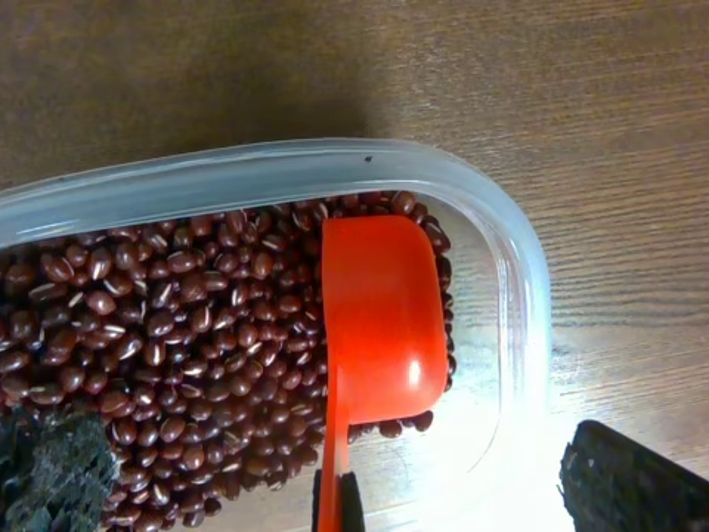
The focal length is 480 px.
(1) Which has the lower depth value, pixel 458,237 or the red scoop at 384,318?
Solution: The red scoop at 384,318.
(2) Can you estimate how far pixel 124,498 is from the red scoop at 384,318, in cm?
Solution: Around 9.4 cm.
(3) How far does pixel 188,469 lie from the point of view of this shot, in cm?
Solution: Around 14.1 cm.
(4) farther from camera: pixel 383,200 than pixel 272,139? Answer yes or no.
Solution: No.
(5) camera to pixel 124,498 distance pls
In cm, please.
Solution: Around 13.9 cm.
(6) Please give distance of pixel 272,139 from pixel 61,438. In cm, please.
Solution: Around 12.0 cm.
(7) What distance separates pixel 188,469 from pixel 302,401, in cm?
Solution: Around 3.9 cm.
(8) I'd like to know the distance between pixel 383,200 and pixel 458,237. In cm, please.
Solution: Around 6.0 cm.
